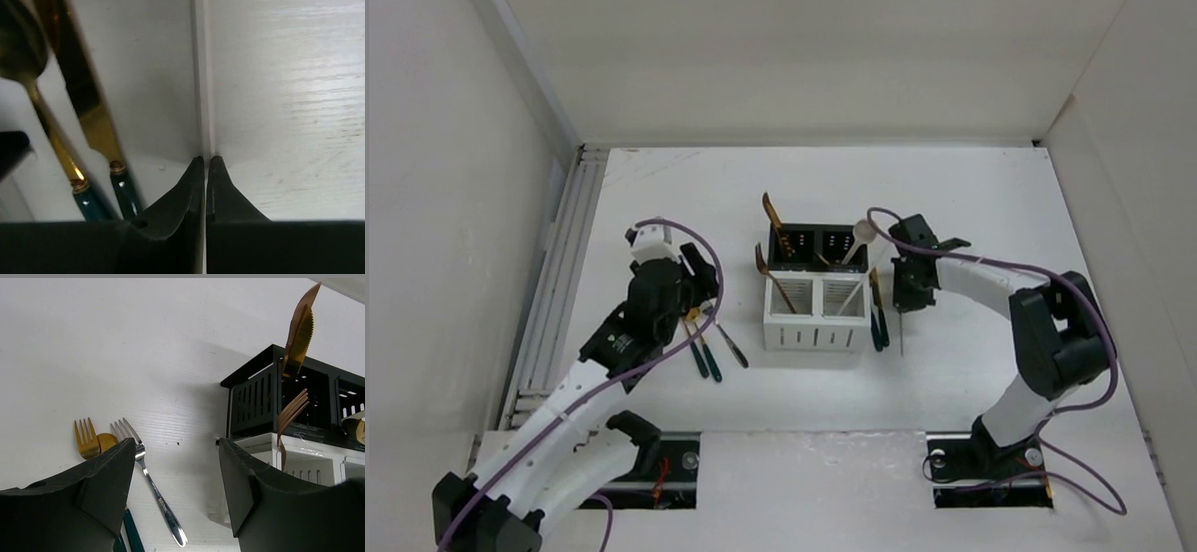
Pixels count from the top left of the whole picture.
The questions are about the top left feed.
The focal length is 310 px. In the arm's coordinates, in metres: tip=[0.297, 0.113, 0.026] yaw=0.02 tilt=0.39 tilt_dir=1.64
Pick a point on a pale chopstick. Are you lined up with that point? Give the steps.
Pale chopstick: at (204, 51)
Spot straight below the gripper: (209, 161)
Gap right in the picture ~ 0.000 m
Gap up in the picture ~ 0.053 m
Picture right, in the arm's axes = (cos(yaw), sin(yaw)) = (cos(0.02), sin(0.02)) = (1.000, 0.020)
Picture up, in the arm's axes = (-sin(yaw), cos(yaw)) = (-0.020, 1.000)
Move = gap right * picture right + gap up * picture up = 0.000 * (1.000, 0.020) + 0.053 * (-0.020, 1.000) = (-0.001, 0.053) m
New position = tip + move = (0.297, 0.113) + (-0.001, 0.053) = (0.296, 0.166) m
Length of the move = sqrt((-0.001)**2 + 0.053**2) = 0.053 m
Lined up (within 0.02 m)? 0.053 >= 0.02, so no
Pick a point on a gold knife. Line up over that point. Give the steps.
Gold knife: at (69, 66)
Spot straight below the gripper: (209, 161)
Gap right in the picture ~ -0.055 m
Gap up in the picture ~ 0.048 m
Picture right, in the arm's axes = (cos(yaw), sin(yaw)) = (cos(0.02), sin(0.02)) = (1.000, 0.020)
Picture up, in the arm's axes = (-sin(yaw), cos(yaw)) = (-0.020, 1.000)
Move = gap right * picture right + gap up * picture up = -0.055 * (1.000, 0.020) + 0.048 * (-0.020, 1.000) = (-0.056, 0.047) m
New position = tip + move = (0.297, 0.113) + (-0.056, 0.047) = (0.241, 0.160) m
Length of the move = sqrt((-0.056)**2 + 0.047**2) = 0.073 m
Lined up before the move (within 0.02 m)? 0.073 >= 0.02, so no
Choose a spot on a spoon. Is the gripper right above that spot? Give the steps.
Spoon: at (1, 42)
Spot straight below the gripper: (209, 161)
Gap right in the picture ~ -0.075 m
Gap up in the picture ~ 0.061 m
Picture right, in the arm's axes = (cos(yaw), sin(yaw)) = (cos(0.02), sin(0.02)) = (1.000, 0.020)
Picture up, in the arm's axes = (-sin(yaw), cos(yaw)) = (-0.020, 1.000)
Move = gap right * picture right + gap up * picture up = -0.075 * (1.000, 0.020) + 0.061 * (-0.020, 1.000) = (-0.076, 0.059) m
New position = tip + move = (0.297, 0.113) + (-0.076, 0.059) = (0.221, 0.172) m
Length of the move = sqrt((-0.076)**2 + 0.059**2) = 0.096 m
Lined up (within 0.02 m)? 0.096 >= 0.02, so no
